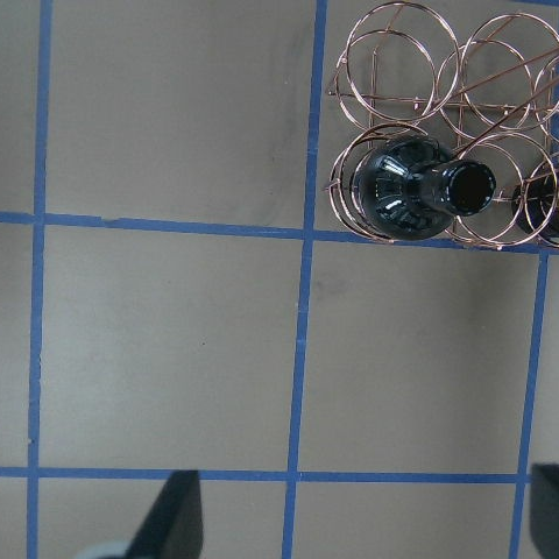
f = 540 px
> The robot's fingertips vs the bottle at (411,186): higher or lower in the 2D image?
lower
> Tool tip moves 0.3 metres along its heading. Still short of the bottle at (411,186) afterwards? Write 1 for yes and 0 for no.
0
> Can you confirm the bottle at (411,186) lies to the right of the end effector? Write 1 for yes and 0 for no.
1
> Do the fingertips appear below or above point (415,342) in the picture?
below
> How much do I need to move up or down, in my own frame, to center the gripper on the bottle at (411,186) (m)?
0.097 metres up
